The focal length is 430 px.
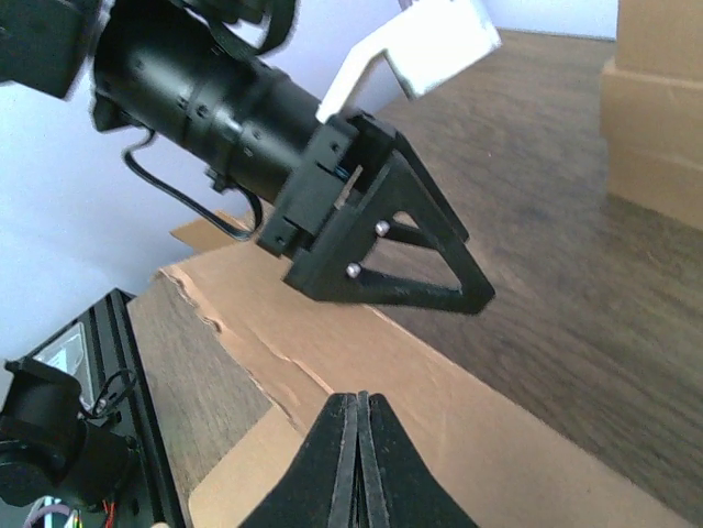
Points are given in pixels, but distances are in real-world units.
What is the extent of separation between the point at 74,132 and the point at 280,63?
0.290 m

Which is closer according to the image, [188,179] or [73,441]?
[73,441]

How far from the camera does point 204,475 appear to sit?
1.244 feet

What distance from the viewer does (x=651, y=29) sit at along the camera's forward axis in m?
0.270

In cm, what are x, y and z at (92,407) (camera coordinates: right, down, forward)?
(-28.5, 15.9, 47.2)

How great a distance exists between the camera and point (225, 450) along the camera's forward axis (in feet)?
1.271

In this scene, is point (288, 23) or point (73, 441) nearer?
point (288, 23)

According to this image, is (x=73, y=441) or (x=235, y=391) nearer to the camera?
(x=73, y=441)

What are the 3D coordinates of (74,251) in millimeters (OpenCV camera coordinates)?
(-386, -18, 596)

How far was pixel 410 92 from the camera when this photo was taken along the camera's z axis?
17.9 cm

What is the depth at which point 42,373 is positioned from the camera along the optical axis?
34.3 centimetres

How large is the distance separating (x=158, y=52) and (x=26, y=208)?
490 mm

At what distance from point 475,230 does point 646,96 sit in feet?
0.586

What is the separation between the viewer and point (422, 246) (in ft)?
0.876

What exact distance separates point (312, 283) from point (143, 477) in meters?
0.338

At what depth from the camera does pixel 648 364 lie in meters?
0.294

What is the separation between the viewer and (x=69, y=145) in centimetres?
53.4

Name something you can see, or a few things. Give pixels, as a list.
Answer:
- panel (472, 413)
